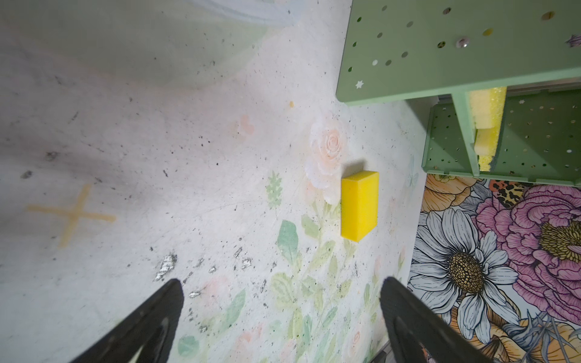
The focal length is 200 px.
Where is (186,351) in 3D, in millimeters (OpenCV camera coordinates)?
(-76, 128, 158)

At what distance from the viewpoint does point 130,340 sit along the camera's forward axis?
0.062 m

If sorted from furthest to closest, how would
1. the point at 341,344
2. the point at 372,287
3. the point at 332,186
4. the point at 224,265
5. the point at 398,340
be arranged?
the point at 372,287, the point at 341,344, the point at 332,186, the point at 224,265, the point at 398,340

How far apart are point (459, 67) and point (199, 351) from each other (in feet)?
1.016

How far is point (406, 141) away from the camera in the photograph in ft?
1.584

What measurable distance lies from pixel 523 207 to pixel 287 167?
29.65 inches

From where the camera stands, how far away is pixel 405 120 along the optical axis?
0.463 metres

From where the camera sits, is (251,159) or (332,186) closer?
(251,159)

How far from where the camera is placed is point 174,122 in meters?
0.136

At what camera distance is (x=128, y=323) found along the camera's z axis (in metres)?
0.067

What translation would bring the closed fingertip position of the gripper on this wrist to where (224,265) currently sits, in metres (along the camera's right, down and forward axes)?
(-0.050, 0.022, 0.080)

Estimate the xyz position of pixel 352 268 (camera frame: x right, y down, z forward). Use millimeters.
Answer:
(119, 152, 352)

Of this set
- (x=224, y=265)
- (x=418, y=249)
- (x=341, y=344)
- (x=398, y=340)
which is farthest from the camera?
(x=418, y=249)

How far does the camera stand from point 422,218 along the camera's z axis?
2.348 ft

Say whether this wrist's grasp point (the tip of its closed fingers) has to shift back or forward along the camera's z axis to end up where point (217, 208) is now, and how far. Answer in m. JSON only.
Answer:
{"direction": "forward", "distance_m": 0.070}

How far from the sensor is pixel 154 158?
130 millimetres

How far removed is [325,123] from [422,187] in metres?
0.554

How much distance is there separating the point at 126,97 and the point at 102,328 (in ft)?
0.421

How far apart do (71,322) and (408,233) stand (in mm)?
676

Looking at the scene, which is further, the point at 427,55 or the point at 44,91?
the point at 427,55

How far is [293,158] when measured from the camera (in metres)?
0.220

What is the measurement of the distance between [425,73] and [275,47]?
0.142 m

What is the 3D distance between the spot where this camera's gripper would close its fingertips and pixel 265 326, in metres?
0.159

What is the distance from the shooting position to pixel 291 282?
23.9 centimetres

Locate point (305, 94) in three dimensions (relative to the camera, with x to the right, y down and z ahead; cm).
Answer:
(2.3, -8.2, 22.1)

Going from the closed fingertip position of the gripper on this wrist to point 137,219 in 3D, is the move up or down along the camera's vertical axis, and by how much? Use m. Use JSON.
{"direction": "up", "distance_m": 0.025}

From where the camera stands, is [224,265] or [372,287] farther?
[372,287]
